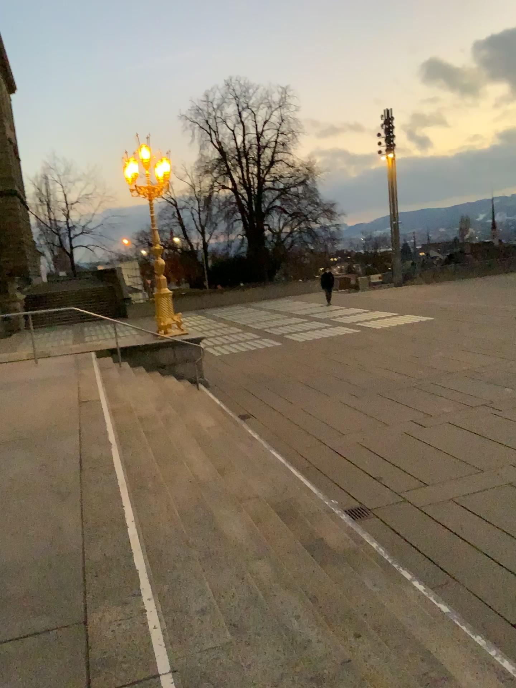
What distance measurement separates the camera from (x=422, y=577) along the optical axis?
4.53 metres

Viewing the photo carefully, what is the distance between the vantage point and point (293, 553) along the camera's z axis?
4.20m

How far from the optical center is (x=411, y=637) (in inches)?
135

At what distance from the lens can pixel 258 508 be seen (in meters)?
4.89

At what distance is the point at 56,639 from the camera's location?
101 inches

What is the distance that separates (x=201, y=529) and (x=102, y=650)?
61.7 inches

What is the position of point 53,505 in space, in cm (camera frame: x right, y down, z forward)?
(-143, 119, 403)

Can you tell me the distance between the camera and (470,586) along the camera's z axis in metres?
4.46

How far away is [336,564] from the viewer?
169 inches

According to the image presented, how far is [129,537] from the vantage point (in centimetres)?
352

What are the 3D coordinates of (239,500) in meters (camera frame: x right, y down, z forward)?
(-0.15, 1.40, 4.89)

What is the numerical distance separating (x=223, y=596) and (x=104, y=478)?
62.8 inches

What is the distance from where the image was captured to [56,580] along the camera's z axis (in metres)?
3.06

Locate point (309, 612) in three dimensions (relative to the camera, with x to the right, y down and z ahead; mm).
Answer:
(308, 1627, 3367)
